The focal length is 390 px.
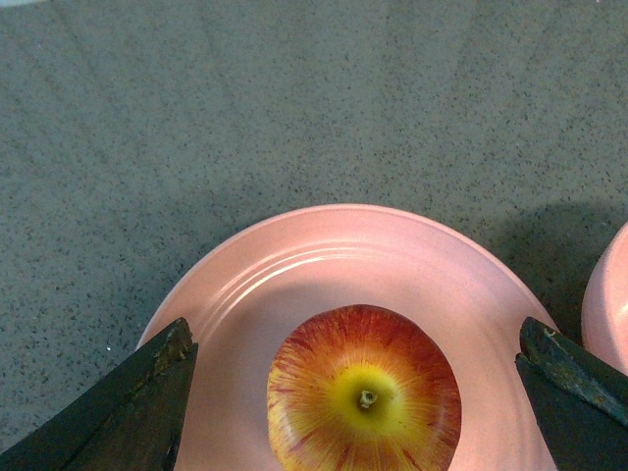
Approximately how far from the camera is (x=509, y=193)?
24.7 centimetres

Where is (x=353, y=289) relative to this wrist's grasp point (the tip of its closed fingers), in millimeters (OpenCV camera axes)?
(12, 5, 108)

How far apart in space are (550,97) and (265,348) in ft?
0.91

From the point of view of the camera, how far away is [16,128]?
29.8 cm

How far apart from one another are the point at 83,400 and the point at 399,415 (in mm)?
89

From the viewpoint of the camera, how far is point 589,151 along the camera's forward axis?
26.2cm

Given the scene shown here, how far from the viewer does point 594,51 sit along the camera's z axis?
1.036ft

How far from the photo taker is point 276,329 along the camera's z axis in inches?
7.89

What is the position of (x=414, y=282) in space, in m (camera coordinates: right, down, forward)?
(0.053, 0.022, 0.206)

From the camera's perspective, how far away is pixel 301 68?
319 mm

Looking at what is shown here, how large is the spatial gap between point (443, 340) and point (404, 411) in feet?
0.27

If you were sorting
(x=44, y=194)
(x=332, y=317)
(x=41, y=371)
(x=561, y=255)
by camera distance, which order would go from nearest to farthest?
(x=332, y=317) → (x=41, y=371) → (x=561, y=255) → (x=44, y=194)

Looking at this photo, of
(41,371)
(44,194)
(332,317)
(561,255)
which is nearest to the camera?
(332,317)

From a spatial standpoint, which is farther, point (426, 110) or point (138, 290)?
point (426, 110)

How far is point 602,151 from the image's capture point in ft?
0.86

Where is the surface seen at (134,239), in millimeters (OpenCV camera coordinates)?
(-110, -1, 240)

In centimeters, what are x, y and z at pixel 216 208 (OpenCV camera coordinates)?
(-6.2, -2.1, 24.9)

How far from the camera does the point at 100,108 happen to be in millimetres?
305

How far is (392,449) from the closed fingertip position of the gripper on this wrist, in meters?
0.05

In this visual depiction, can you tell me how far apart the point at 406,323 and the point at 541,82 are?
26.3 cm

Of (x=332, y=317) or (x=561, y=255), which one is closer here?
(x=332, y=317)

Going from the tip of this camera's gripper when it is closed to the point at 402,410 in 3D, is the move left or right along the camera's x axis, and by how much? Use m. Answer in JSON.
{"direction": "right", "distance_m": 0.019}

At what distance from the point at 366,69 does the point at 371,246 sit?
0.18 meters

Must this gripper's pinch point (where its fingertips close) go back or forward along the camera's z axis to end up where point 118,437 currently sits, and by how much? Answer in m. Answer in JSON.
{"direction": "back", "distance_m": 0.034}

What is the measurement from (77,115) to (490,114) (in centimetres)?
31.4

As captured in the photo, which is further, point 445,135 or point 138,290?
point 445,135

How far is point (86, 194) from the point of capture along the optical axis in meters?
0.26
